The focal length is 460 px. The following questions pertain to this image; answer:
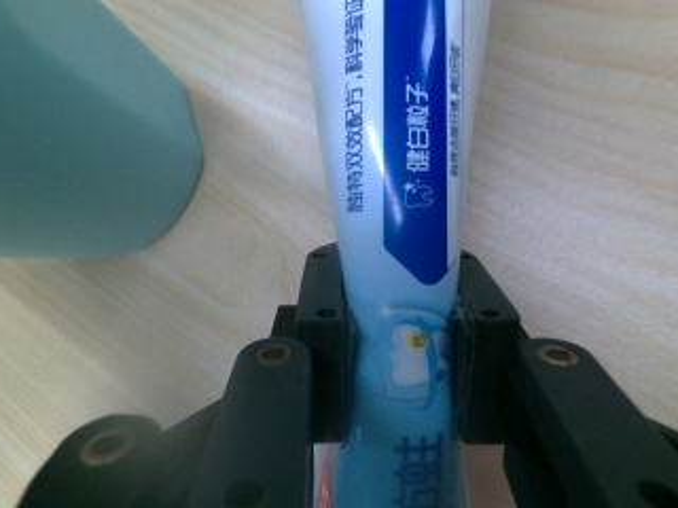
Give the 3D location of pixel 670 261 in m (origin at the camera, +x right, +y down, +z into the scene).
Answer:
(0.082, 0.002, 0.112)

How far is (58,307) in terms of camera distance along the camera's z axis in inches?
6.51

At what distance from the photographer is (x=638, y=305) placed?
4.46 inches

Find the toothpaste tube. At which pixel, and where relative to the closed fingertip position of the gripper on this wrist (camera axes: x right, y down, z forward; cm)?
(401, 191), offset (-0.1, -1.6, -3.8)

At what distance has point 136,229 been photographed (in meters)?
0.142

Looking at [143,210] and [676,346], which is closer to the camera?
[676,346]

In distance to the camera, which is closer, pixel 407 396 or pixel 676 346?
pixel 407 396

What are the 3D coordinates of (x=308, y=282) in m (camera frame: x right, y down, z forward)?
(-0.006, 0.005, 0.086)

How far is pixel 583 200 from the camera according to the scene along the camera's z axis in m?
0.119

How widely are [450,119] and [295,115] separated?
0.082 metres

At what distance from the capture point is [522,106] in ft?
0.413

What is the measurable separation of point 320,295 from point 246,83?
0.099 metres

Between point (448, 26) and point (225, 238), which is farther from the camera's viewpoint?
point (225, 238)

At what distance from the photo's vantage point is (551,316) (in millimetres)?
119

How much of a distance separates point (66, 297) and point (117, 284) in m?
0.022

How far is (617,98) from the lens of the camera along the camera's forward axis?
11.9 cm

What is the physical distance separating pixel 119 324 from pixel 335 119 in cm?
11.9

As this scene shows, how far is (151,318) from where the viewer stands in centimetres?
15.4

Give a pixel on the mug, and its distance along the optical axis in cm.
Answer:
(28, 128), 9.1 cm
